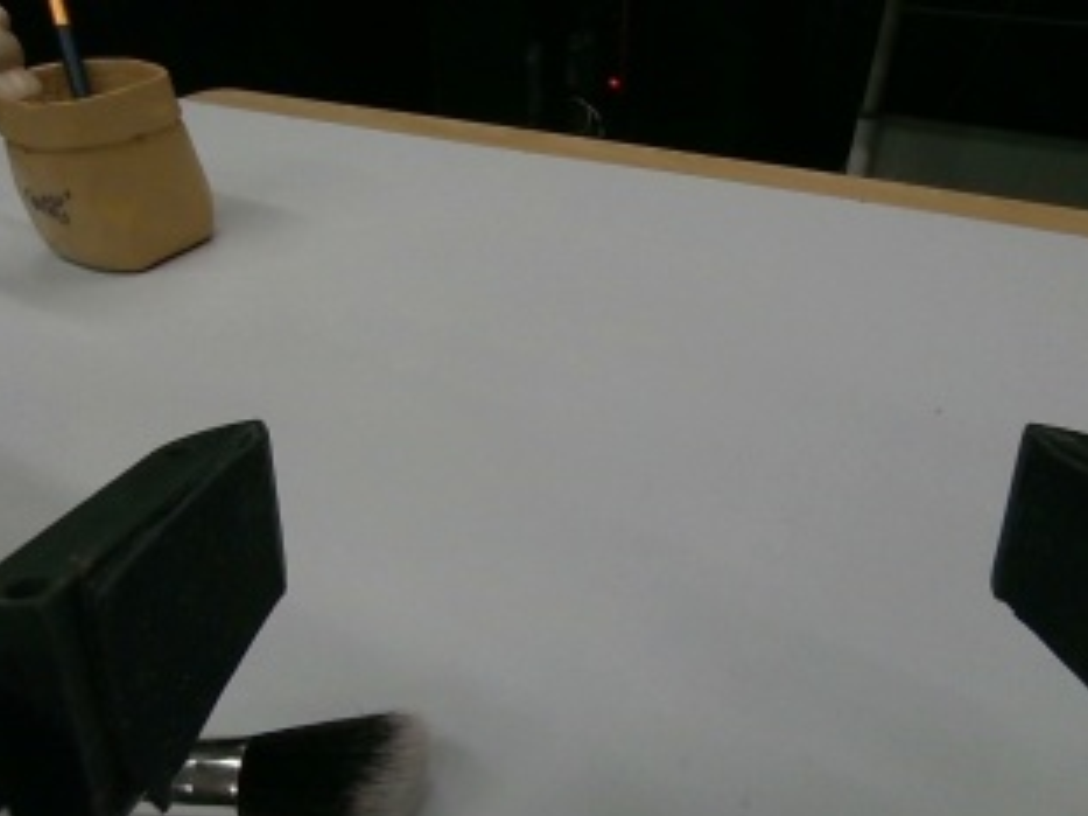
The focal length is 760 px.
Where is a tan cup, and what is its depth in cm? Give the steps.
Location: (103, 162)
Edge pixels: (81, 99), (141, 267)
Size in the image = √((141 − 81)² + (267 − 99)²) = 178 px
Physical size ≈ 7.2 cm
Depth = focal length × physical size ÷ size in the image = 760 × 7.2 ÷ 178 = 30.7 cm
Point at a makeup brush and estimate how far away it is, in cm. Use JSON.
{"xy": [327, 779], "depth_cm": 14.9}
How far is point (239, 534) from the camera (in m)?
0.080
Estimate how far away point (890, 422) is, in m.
0.246
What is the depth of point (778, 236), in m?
0.360
